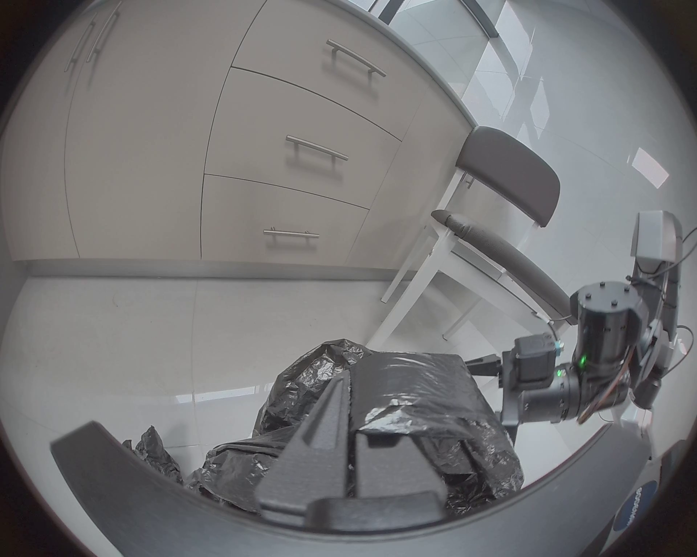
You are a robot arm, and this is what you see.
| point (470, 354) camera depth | 74 cm |
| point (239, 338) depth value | 42 cm |
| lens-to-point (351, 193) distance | 50 cm |
